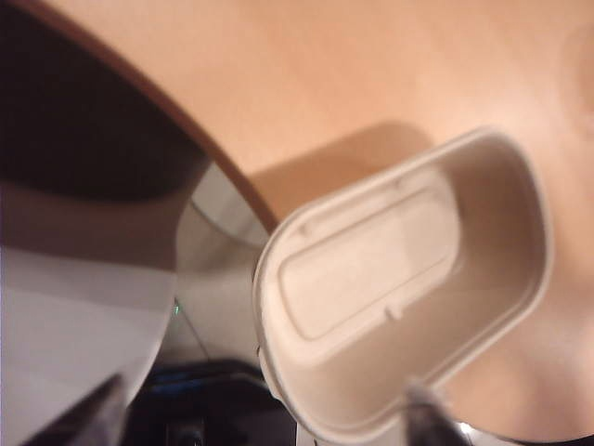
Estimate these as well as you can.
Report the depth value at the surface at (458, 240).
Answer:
28.3 cm.
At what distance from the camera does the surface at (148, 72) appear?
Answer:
19.3 cm.
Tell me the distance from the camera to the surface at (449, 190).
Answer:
28.1 cm.
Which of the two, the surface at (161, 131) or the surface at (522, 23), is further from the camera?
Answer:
The surface at (522, 23).
